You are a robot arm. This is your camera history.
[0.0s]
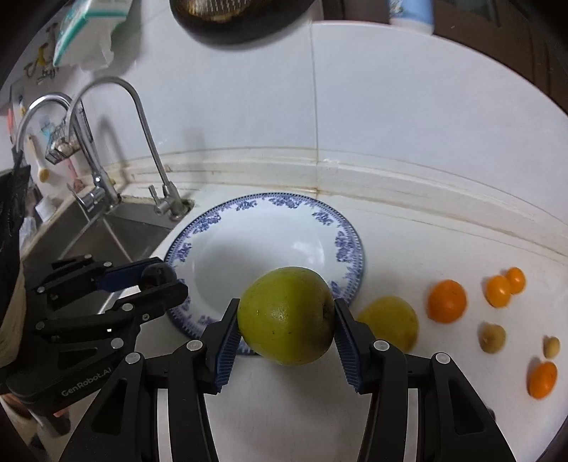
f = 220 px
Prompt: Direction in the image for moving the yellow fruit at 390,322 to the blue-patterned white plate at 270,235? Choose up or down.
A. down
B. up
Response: B. up

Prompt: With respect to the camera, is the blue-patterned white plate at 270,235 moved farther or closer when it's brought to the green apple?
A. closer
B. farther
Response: A. closer

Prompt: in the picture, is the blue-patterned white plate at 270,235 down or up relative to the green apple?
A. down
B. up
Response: B. up

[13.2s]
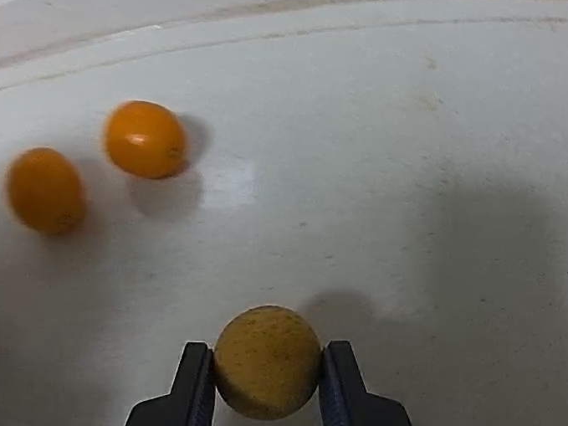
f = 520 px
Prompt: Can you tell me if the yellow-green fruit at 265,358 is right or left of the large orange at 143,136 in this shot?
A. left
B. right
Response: B. right

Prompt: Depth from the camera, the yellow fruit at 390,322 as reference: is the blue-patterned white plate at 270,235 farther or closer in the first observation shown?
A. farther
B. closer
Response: A. farther

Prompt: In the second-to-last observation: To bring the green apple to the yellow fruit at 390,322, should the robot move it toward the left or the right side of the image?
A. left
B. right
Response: B. right

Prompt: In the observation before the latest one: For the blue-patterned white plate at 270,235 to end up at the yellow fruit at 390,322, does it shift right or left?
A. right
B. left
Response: A. right

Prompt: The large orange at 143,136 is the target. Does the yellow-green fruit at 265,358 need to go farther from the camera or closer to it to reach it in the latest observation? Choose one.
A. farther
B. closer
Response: A. farther

